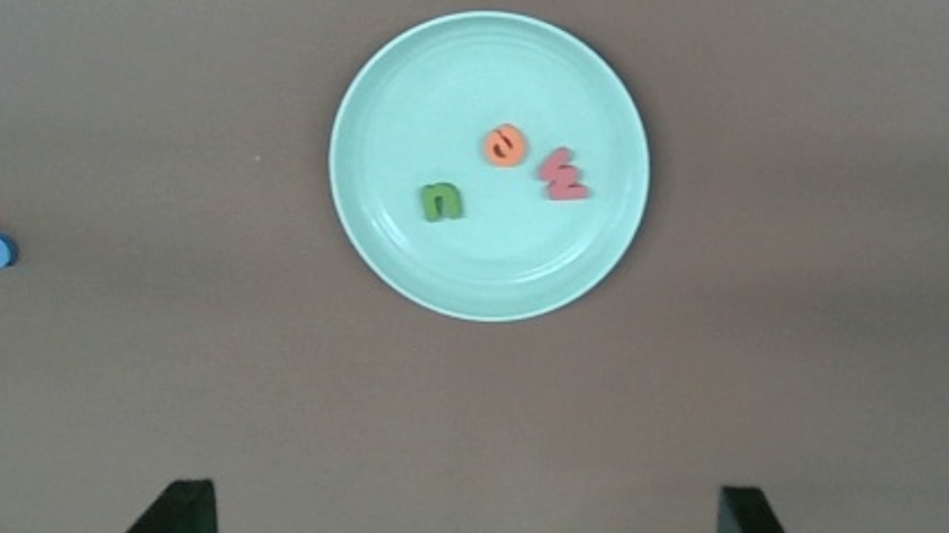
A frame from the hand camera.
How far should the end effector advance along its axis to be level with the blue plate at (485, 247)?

40.0 cm

